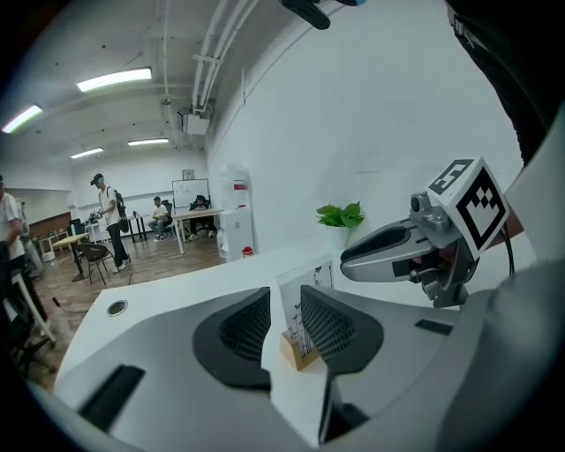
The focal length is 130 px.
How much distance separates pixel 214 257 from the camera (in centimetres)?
201.7

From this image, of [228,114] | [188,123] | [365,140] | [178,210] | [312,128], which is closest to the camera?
[365,140]

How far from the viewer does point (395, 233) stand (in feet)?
0.47

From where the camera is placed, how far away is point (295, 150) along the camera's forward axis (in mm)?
729

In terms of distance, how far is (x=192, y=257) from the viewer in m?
1.99

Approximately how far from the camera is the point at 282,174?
851mm

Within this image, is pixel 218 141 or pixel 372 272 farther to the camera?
pixel 218 141

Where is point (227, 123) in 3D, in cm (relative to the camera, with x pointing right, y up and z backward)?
(-92.8, 162.5, -175.2)

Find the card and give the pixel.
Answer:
(294, 305)

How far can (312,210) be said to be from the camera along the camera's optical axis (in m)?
0.69

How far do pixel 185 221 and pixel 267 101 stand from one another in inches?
130.19

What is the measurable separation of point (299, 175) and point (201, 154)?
491.1cm

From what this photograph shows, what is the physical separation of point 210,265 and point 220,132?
243.9 centimetres

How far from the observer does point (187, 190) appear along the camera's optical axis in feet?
11.17

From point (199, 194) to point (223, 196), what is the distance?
10.470 feet

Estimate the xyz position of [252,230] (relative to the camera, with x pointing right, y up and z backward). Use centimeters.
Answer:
(-33.1, -7.1, -135.3)

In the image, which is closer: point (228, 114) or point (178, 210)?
point (228, 114)

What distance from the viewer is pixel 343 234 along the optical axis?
19.52 inches
